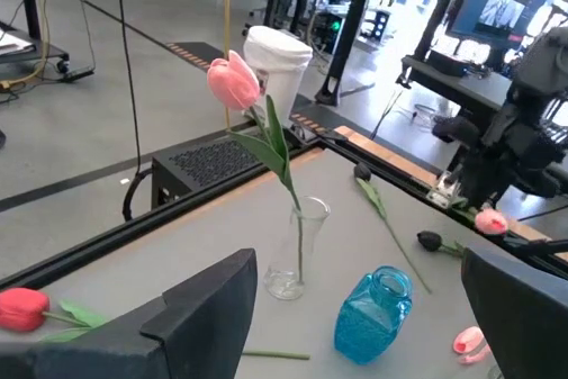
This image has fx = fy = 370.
If air were blown at the red tulip at <23, 304> from the outside inward toward the photo's middle, which way would the red tulip at <23, 304> be pushed, left or right? Right.
Placing ten identical items end to end, which would make the shorter row: ten of the pink tulip at <233, 82> or the blue vase? The pink tulip.
Claim one: the red tulip at <23, 304> sits left of the pink tulip at <233, 82>. Claim two: the red tulip at <23, 304> sits right of the pink tulip at <233, 82>. Which claim is false, the second claim or the first claim? The second claim.
After rotating the image 180 degrees, does the blue vase appear to the left of the pink tulip at <233, 82>? Yes.
If a camera's view just spans the blue vase, would the pink tulip at <233, 82> at that same distance fit inside it too? Yes.
If this photo were flipped top-to-bottom, which side of the blue vase would the green leaf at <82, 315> be on: right or left? Left.
